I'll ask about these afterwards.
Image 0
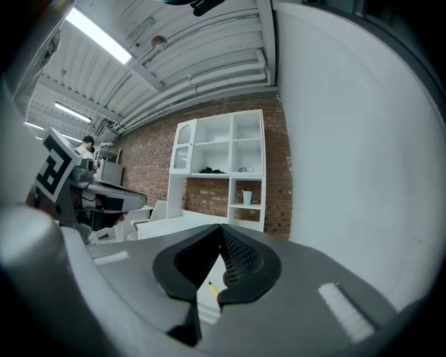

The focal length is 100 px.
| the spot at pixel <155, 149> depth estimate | 6 ft. |
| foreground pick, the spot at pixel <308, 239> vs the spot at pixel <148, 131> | The spot at pixel <308, 239>. |
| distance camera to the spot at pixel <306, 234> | 2 ft. |
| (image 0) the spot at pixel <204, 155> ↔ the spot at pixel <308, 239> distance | 4 ft. |
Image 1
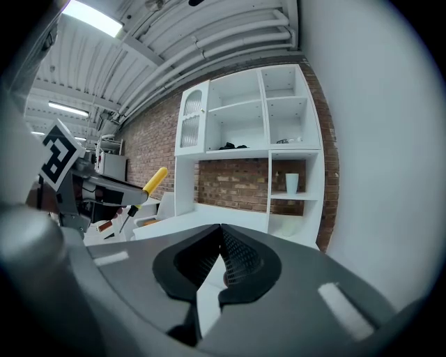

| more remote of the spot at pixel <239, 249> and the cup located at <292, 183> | The cup located at <292, 183>. |
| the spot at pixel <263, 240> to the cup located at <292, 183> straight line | 2 ft. |
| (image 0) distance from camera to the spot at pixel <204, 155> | 4 ft. |
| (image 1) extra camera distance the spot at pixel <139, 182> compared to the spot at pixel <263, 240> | 5 ft. |
